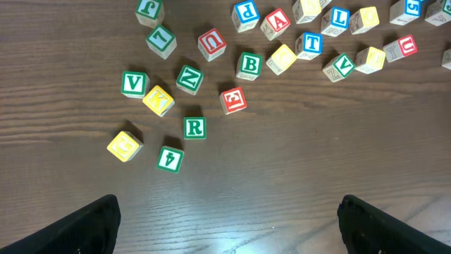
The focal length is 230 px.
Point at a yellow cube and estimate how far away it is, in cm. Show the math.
Pixel: (158, 101)
Endpoints: (149, 92), (168, 109)
Span in pixels = sqrt((168 - 149)^2 + (109 - 92)^2) = 25 px
Actual span: about 3.4 cm
Depth = focal length * actual span / span in pixels = 230 * 3.4 / 25 = 31.3 cm
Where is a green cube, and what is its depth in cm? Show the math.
Pixel: (190, 78)
Endpoints: (184, 91), (195, 69)
Span in pixels = sqrt((195 - 184)^2 + (91 - 69)^2) = 25 px
Actual span: about 3.4 cm
Depth = focal length * actual span / span in pixels = 230 * 3.4 / 25 = 31.3 cm
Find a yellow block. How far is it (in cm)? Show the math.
Pixel: (284, 56)
Endpoints: (277, 50), (291, 64)
Span in pixels = sqrt((291 - 277)^2 + (64 - 50)^2) = 20 px
Actual span: about 2.9 cm
Depth = focal length * actual span / span in pixels = 230 * 2.9 / 20 = 33.4 cm
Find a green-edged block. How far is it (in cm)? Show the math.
Pixel: (171, 154)
Endpoints: (166, 171), (173, 148)
Span in pixels = sqrt((173 - 166)^2 + (171 - 148)^2) = 24 px
Actual span: about 3.2 cm
Depth = focal length * actual span / span in pixels = 230 * 3.2 / 24 = 30.7 cm
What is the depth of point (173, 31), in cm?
34.5
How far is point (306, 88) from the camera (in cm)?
37.3
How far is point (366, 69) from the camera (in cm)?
37.4
